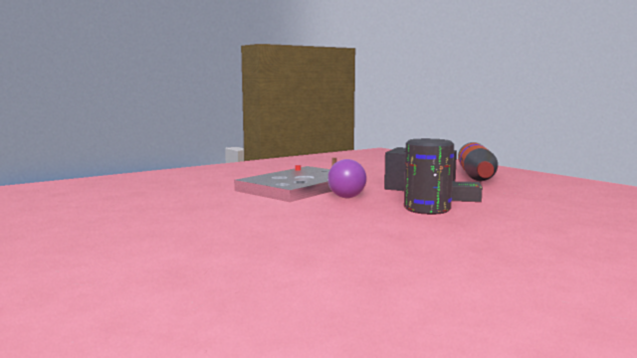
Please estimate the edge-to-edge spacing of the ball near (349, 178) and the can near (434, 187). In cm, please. 7.8 cm.
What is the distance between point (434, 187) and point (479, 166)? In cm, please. 25.8 cm.
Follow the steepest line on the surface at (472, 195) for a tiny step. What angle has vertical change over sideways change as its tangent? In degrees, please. 90 degrees.
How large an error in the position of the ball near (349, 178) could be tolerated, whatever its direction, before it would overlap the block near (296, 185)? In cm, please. 2.0 cm.
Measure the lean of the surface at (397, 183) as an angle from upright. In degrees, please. 0 degrees.
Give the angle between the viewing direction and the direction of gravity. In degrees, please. 79 degrees.
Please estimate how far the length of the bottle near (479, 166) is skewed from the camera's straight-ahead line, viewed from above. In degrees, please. 8 degrees.
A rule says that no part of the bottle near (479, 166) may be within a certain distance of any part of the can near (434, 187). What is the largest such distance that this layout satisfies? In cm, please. 19.0 cm.
